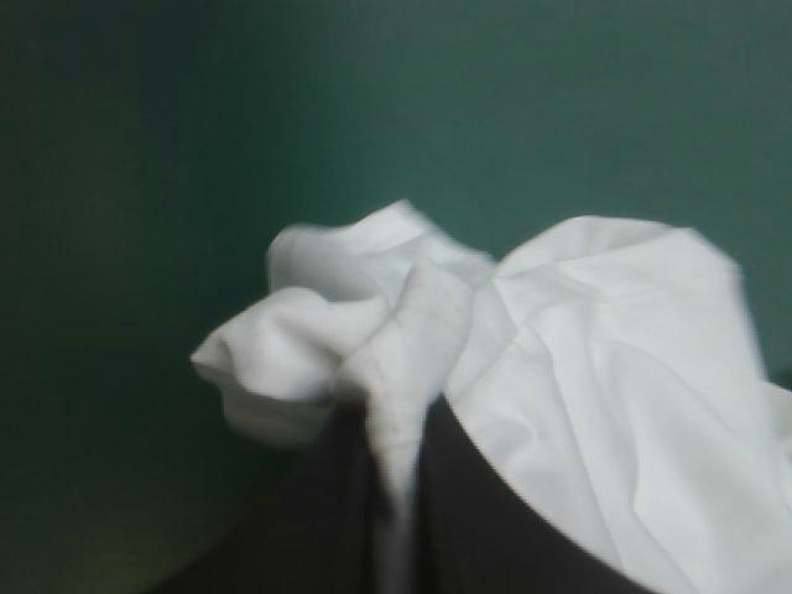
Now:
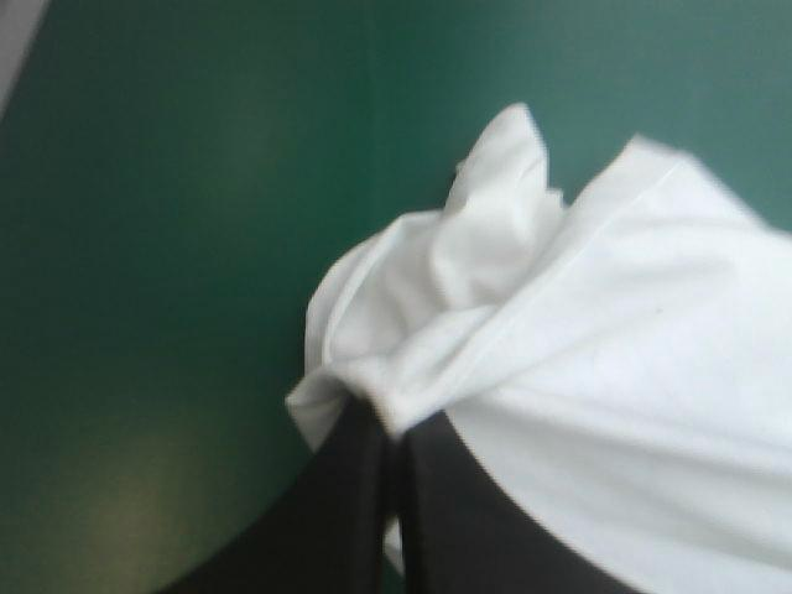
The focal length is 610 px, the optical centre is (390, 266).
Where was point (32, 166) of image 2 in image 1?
out of view
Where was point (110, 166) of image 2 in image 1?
out of view
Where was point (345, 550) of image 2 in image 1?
on the gripper
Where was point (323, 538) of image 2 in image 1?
on the gripper
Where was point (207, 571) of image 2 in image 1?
on the gripper
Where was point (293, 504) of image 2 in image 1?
on the gripper
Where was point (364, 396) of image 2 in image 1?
on the gripper
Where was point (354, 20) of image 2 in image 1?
out of view
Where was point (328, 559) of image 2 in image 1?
on the gripper
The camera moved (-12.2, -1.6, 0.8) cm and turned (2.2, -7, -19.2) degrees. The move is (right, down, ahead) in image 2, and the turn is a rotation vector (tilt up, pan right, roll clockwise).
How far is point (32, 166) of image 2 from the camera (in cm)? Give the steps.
In image 1: out of view, so can't triangulate
Estimated depth ≈ 31.5 cm
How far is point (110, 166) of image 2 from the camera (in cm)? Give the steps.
In image 1: out of view, so can't triangulate
Estimated depth ≈ 31.4 cm
